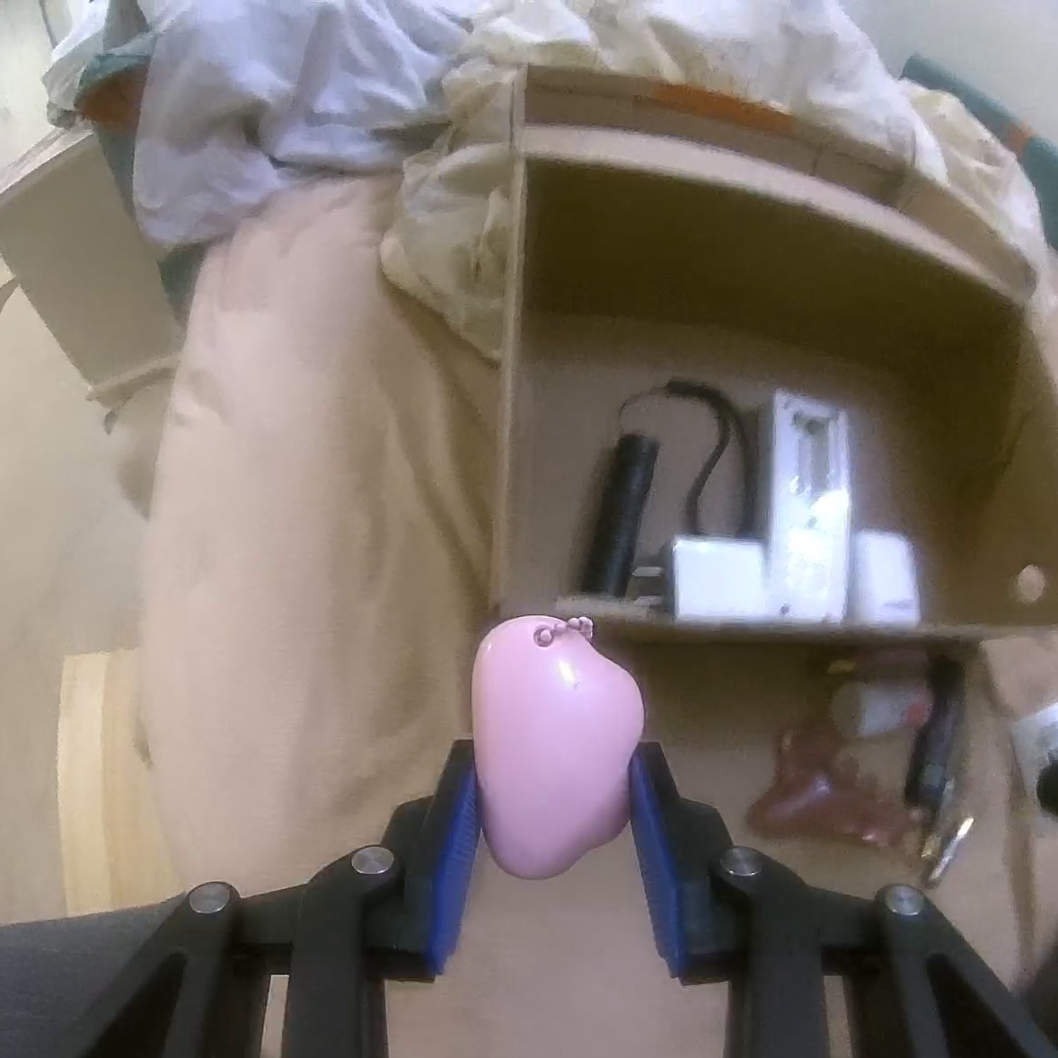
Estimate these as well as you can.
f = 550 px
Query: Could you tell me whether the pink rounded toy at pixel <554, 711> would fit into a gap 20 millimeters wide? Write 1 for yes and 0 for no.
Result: 0
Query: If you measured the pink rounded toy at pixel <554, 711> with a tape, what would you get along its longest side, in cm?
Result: It comes to about 5.1 centimeters.
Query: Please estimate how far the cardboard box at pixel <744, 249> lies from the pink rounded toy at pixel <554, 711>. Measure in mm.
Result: approx 231 millimeters
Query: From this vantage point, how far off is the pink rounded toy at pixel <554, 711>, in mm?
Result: I'd estimate 104 millimeters.
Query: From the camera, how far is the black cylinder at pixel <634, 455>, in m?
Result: The depth is 0.239 meters.
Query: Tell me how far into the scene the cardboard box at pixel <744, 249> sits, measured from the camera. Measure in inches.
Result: 8.2 inches from the camera.
